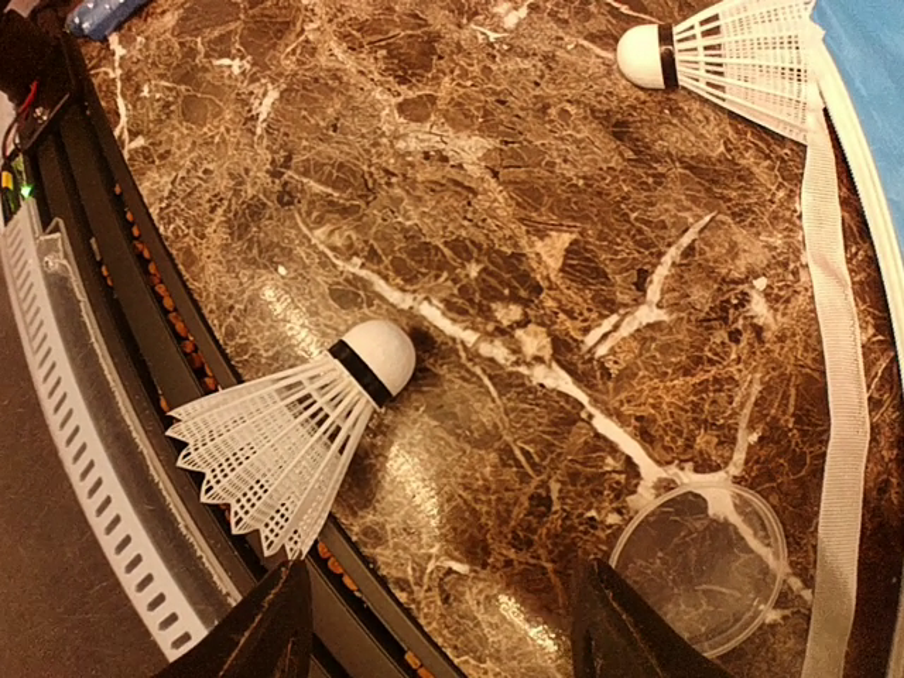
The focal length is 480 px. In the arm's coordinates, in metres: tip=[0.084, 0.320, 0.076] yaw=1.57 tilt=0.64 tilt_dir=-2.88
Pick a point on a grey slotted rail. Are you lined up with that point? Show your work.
Grey slotted rail: at (85, 452)
Where the gripper would land if lowered straight down: (479, 523)
Gap right in the image ~ -0.200 m
Gap up in the image ~ 0.014 m
Image right, in the arm's axes = (cos(yaw), sin(yaw)) = (cos(1.57), sin(1.57)) = (0.001, 1.000)
Image up, in the arm's axes = (-sin(yaw), cos(yaw)) = (-1.000, 0.001)
Move = gap right * image right + gap up * image up = -0.200 * (0.001, 1.000) + 0.014 * (-1.000, 0.001) = (-0.014, -0.200) m
Target = tip + move = (0.084, 0.320) + (-0.014, -0.200) = (0.070, 0.120) m
Distance to move = sqrt((-0.014)**2 + (-0.200)**2) = 0.200 m
Lined up (within 0.02 m)? 0.200 >= 0.02, so no
